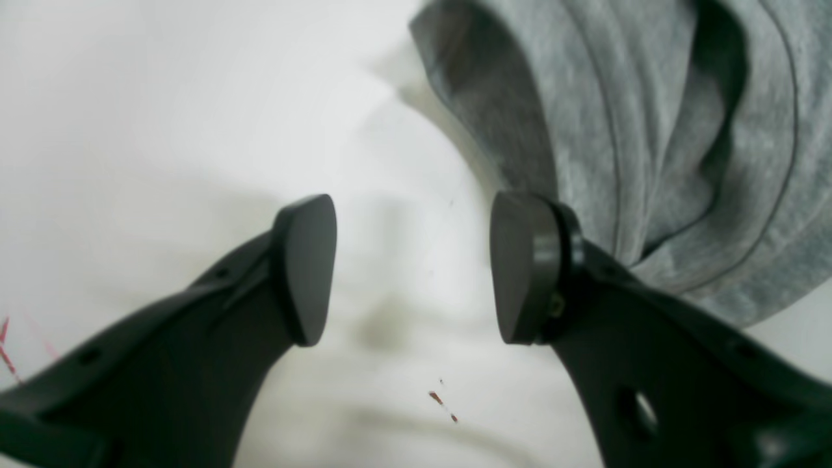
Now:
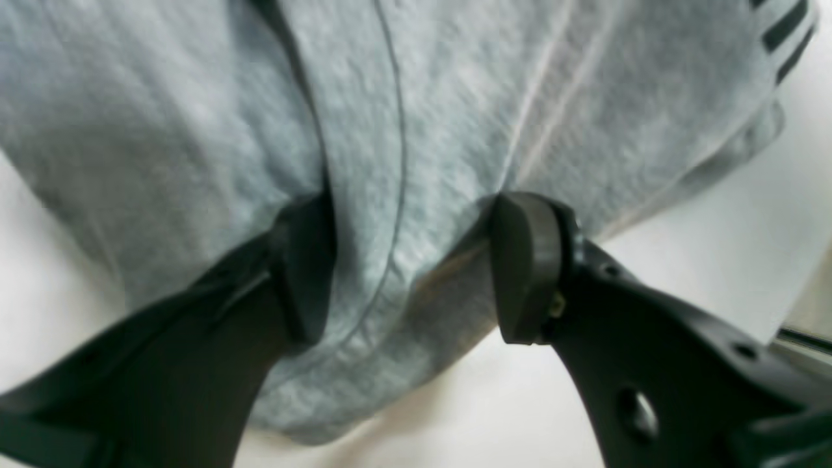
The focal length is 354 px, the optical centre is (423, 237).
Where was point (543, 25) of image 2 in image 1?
out of view
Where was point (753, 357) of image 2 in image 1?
on the gripper
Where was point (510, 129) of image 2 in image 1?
[805, 152]
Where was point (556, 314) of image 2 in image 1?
on the gripper
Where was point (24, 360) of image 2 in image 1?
[399, 304]
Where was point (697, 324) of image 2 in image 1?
on the gripper
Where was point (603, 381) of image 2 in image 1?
on the gripper
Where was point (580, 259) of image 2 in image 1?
on the gripper
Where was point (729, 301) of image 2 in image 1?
out of view
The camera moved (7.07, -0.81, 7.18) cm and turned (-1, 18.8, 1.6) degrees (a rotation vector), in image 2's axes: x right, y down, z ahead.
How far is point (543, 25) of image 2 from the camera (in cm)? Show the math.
Match in image 1: out of view, so can't triangulate
Estimated depth ≈ 9.9 cm
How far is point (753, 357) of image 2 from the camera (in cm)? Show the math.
Match in image 1: it moves with the camera, so can't triangulate
Estimated depth ≈ 5.2 cm
